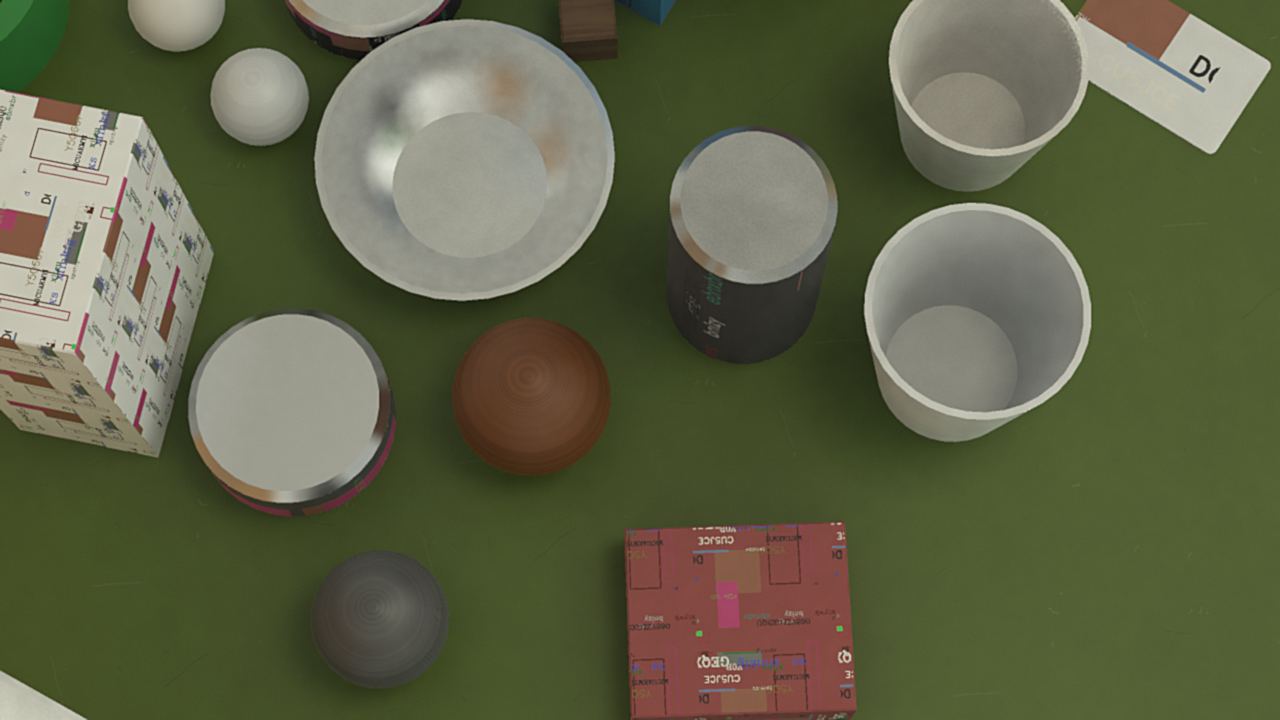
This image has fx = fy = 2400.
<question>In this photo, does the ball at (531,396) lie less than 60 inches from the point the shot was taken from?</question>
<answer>yes</answer>
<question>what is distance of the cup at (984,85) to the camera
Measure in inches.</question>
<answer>About 42.6 inches.</answer>
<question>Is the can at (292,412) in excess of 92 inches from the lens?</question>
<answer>no</answer>
